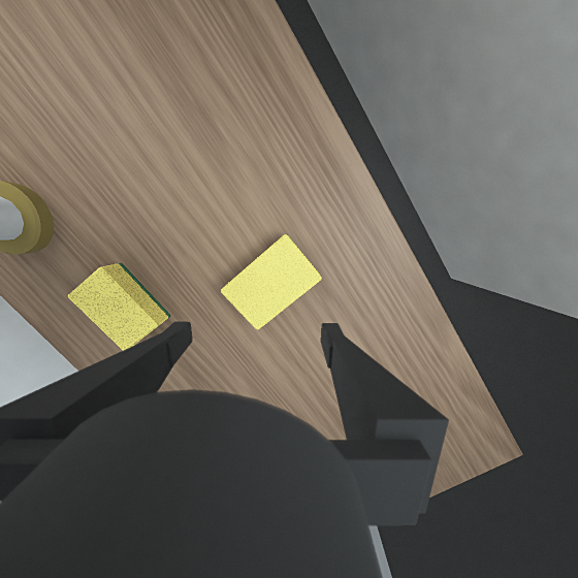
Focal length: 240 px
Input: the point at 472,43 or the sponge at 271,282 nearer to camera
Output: The sponge at 271,282
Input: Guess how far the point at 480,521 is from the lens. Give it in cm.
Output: 137.3 centimeters
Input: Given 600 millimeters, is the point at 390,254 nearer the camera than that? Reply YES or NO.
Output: YES
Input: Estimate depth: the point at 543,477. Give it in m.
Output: 1.286 meters
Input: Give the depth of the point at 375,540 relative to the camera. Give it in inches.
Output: 45.3 inches
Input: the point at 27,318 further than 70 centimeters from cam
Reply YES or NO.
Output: NO
